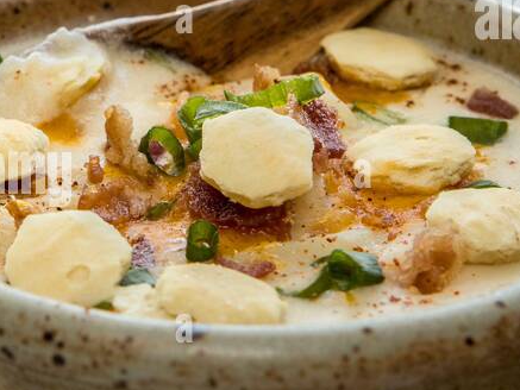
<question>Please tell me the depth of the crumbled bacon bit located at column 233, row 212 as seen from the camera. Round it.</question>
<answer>15 inches</answer>
